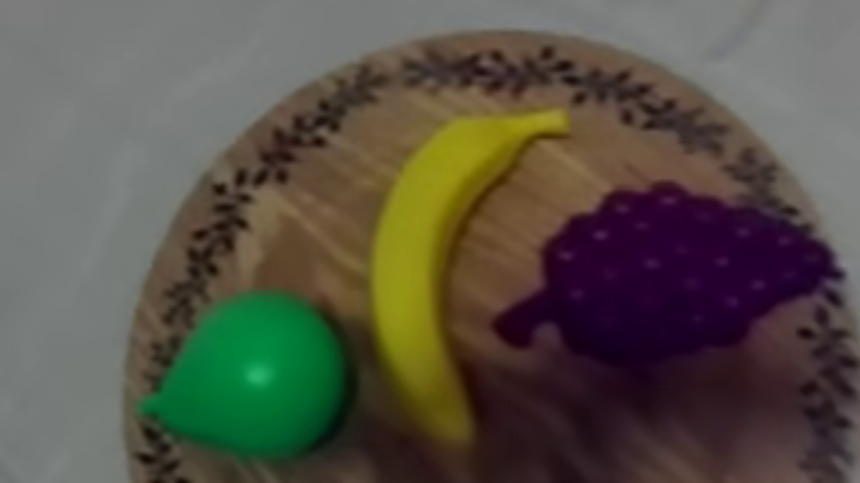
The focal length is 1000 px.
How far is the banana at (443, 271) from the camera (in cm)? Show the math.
Real size ≈ 12.4 cm
Opposite edges: (403, 405), (490, 117)
Apparent size = √((490 − 403)² + (405 − 117)²) = 301 px
Depth = focal length × real size ÷ apparent size = 1000 × 12.4 ÷ 301 = 41.2 cm
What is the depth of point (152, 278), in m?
0.435
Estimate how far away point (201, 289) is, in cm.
43.0
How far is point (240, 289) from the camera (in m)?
0.429
